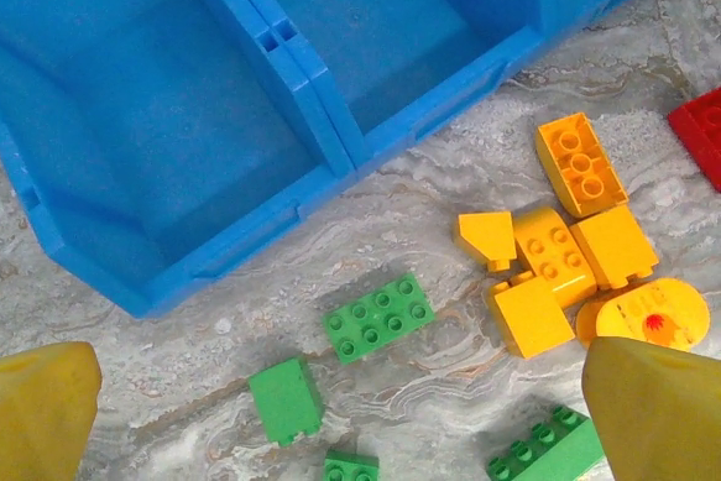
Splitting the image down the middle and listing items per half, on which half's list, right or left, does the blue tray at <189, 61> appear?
left

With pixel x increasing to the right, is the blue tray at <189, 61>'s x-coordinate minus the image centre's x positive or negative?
negative

